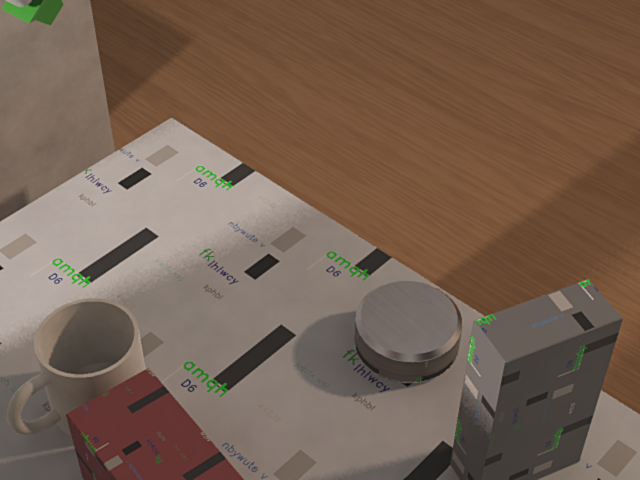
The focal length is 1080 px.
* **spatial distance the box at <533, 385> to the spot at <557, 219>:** 1539 mm
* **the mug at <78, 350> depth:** 847 mm
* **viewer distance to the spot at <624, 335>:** 1977 mm
